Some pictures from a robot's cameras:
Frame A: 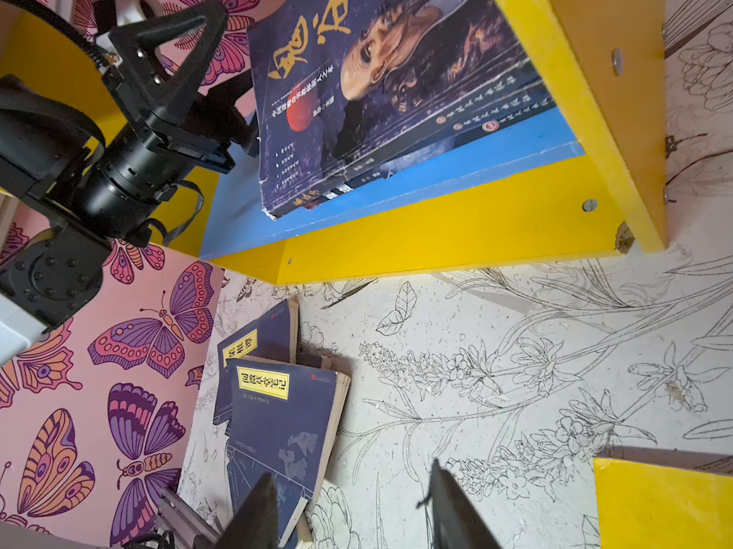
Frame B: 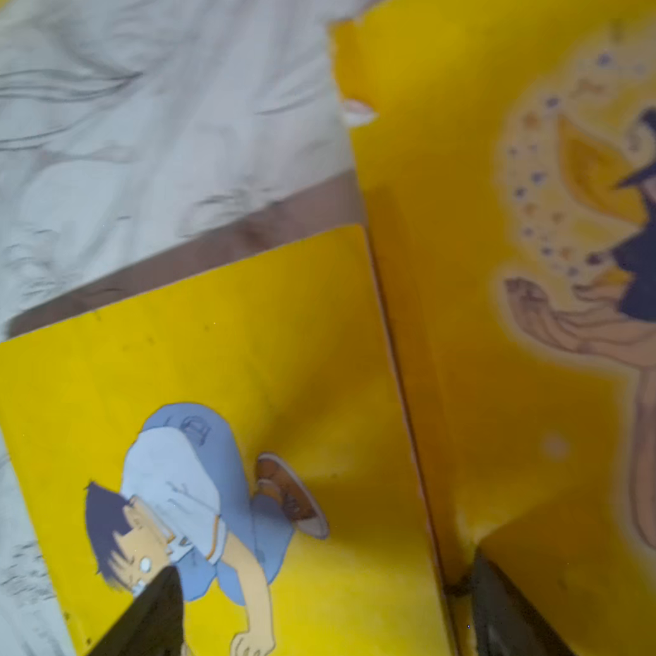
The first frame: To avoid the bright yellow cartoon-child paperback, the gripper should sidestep left.
